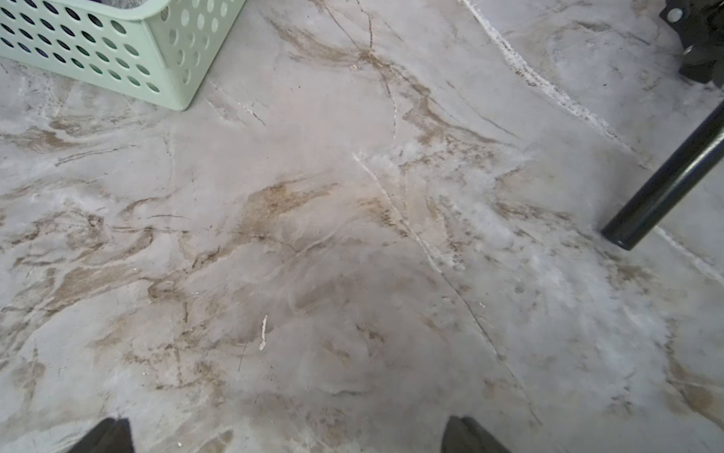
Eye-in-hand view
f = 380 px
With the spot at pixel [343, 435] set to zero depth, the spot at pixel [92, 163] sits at 3 cm.
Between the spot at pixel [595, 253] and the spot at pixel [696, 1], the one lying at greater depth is the spot at pixel [696, 1].
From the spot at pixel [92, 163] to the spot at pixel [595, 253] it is 31 cm.
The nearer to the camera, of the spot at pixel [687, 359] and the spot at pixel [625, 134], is the spot at pixel [687, 359].
